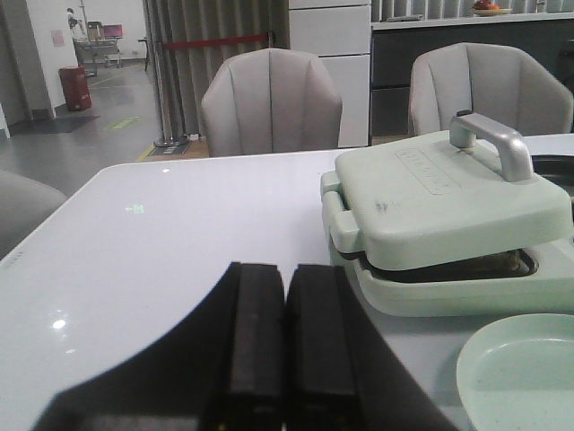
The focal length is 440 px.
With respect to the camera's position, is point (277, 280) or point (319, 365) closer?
point (319, 365)

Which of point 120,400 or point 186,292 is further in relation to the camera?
point 186,292

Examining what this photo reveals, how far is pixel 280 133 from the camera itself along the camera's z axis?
162.1 centimetres

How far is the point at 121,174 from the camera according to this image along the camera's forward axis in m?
0.875

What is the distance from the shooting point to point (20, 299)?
1.580 ft

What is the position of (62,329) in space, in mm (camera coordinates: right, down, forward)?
(-218, 130, 430)

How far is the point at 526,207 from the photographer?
0.347m

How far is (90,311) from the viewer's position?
17.92 inches

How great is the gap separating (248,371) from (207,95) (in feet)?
4.939

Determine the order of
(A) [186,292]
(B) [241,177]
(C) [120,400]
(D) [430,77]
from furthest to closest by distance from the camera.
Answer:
(D) [430,77] → (B) [241,177] → (A) [186,292] → (C) [120,400]

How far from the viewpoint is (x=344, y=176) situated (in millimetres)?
498

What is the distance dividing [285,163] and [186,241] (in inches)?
13.15

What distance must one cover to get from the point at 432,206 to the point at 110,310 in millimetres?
334

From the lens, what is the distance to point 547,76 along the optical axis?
1282 millimetres

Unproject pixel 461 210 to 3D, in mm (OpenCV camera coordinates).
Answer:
(142, 12, 362)

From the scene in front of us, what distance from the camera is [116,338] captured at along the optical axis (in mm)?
414

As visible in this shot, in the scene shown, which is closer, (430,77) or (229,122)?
(430,77)

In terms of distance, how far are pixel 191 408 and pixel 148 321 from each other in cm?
40.5

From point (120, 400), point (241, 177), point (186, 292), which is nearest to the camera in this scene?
point (120, 400)

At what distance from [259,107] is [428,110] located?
23.67 inches

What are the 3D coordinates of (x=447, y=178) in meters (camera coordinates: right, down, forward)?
(0.151, -0.016, 0.418)

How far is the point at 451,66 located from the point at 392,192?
3.560 feet

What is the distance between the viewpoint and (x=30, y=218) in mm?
718
